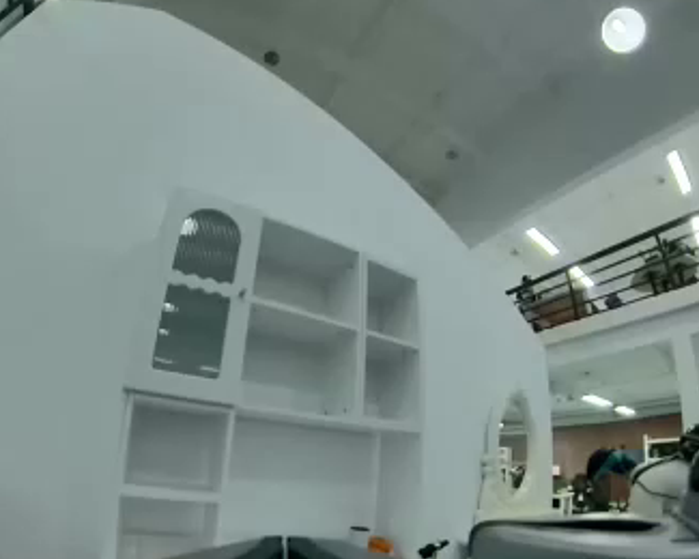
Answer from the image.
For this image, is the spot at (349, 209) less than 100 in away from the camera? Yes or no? yes
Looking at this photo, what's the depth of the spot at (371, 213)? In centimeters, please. 183.8 cm
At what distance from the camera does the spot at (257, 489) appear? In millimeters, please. 903 mm
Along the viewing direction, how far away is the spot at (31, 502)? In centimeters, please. 50.1 cm
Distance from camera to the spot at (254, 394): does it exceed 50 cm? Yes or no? yes
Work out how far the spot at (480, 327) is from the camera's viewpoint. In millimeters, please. 2044 mm
